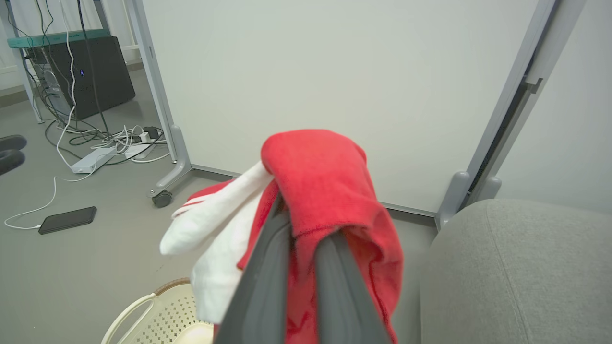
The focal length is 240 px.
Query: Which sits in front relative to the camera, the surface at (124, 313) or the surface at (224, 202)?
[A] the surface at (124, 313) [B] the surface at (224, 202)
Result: B
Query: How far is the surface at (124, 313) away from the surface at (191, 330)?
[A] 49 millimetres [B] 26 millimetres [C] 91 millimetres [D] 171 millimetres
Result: D
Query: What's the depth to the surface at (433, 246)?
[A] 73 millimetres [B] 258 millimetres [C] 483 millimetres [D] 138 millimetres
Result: C
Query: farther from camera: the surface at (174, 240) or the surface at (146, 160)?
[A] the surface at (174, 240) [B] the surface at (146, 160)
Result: B
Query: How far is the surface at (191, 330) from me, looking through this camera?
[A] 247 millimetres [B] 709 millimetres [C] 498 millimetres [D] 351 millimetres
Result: C
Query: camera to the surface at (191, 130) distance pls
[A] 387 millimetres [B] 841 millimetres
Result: B
